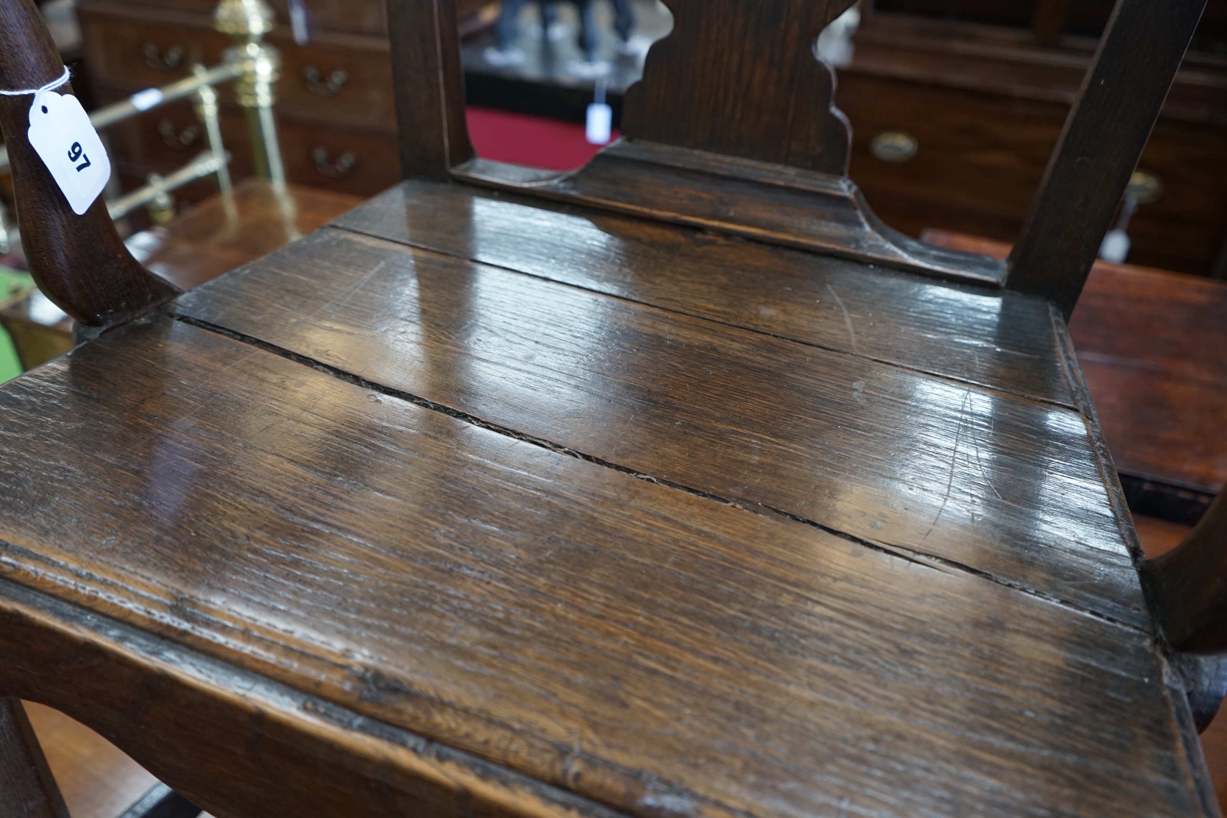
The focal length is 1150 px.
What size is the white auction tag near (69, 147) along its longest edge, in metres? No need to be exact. 0.04 metres
